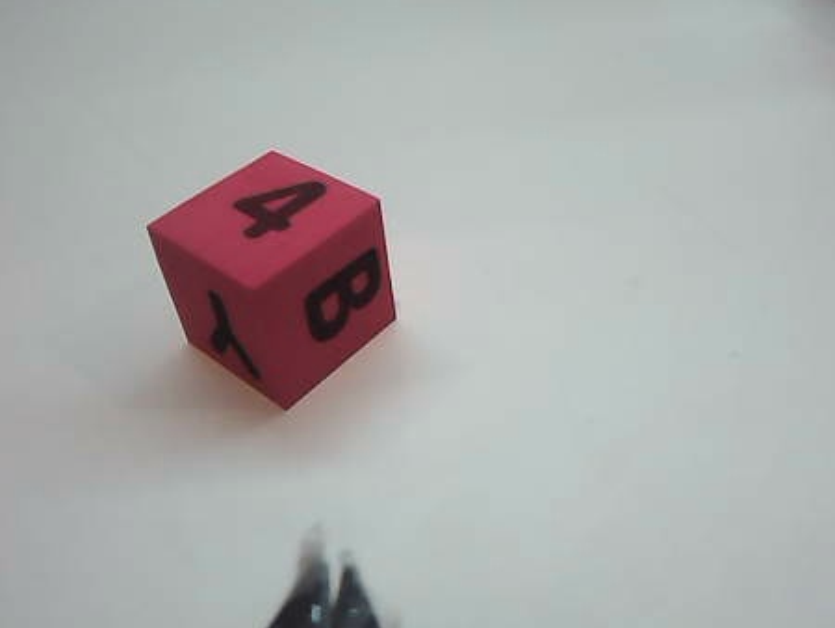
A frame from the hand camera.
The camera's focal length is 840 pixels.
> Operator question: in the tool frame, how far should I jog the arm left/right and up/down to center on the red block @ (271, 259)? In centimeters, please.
left by 3.3 centimetres; down by 4.3 centimetres
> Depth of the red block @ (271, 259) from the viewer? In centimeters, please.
roughly 23.7 centimetres
